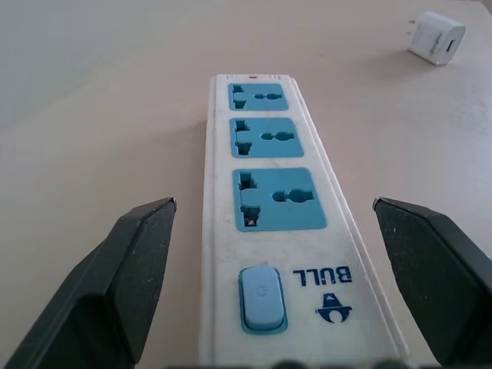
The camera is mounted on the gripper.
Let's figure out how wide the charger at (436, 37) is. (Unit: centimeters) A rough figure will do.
The charger at (436, 37): about 5 cm.
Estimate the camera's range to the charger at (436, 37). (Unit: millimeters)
Somewhere near 283 mm.
